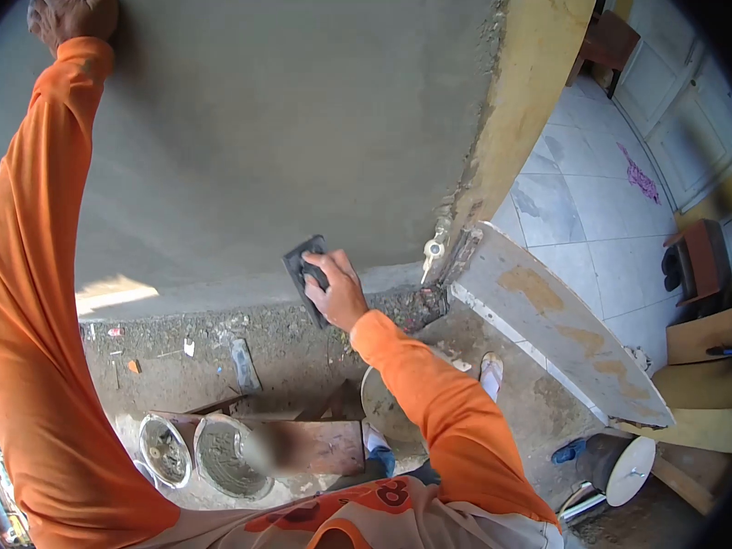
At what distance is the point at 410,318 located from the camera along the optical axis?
51.47 inches

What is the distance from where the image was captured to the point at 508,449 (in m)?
0.252

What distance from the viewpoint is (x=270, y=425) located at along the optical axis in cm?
70.8

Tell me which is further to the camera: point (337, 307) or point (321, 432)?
point (321, 432)

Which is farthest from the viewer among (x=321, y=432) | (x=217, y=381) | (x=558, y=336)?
(x=217, y=381)

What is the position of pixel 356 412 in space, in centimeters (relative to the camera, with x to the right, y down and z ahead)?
(-4.0, 65.8, 123.4)

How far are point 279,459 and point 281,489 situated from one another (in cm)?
78.0

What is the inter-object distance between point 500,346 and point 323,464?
0.831m

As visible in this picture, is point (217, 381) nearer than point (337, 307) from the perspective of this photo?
No

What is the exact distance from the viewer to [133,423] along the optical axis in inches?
50.73

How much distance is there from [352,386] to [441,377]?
97.4cm

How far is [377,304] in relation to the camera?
1.360 meters

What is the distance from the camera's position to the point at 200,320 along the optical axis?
1.413 m

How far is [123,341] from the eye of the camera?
1.457 metres

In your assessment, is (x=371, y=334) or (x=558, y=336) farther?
(x=558, y=336)

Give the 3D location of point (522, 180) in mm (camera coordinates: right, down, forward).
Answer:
(809, -482, 1224)

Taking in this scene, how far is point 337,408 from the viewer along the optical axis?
0.985 m

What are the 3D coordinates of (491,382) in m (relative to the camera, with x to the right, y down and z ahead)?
(0.507, 0.423, 0.988)

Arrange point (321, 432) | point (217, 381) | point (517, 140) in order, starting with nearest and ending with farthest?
1. point (517, 140)
2. point (321, 432)
3. point (217, 381)

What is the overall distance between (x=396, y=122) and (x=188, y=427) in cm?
107.2

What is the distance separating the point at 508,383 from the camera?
3.413 ft

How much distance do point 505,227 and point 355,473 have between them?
114.1 cm

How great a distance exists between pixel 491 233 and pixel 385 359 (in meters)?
0.462
